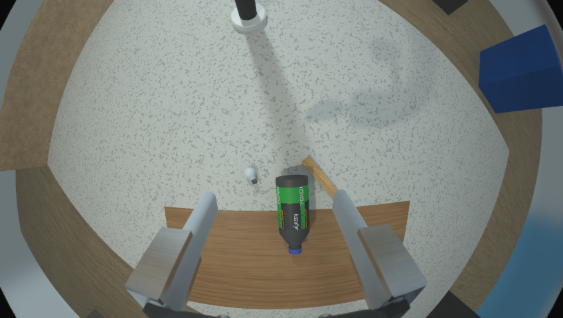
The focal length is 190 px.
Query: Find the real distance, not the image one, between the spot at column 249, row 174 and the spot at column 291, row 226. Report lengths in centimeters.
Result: around 14 cm
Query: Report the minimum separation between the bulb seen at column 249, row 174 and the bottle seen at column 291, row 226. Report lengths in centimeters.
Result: around 4 cm
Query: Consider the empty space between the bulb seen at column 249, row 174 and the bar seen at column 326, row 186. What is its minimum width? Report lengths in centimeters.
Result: around 10 cm
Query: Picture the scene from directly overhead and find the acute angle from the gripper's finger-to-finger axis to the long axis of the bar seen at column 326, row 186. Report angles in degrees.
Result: around 49°
